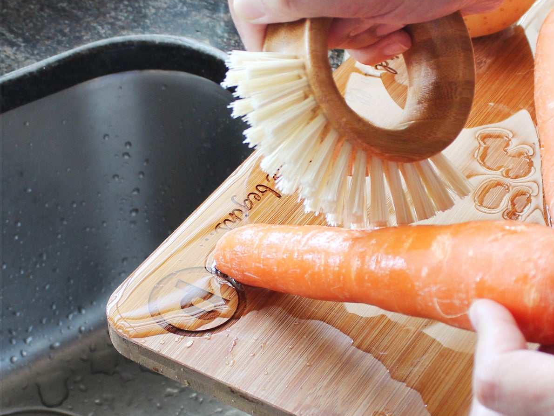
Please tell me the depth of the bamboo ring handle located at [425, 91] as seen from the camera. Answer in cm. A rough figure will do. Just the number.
44
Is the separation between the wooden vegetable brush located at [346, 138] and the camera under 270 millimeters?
No
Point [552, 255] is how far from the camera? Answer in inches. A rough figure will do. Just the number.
15
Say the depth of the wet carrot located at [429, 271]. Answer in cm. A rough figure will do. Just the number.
40
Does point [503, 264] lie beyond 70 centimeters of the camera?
No
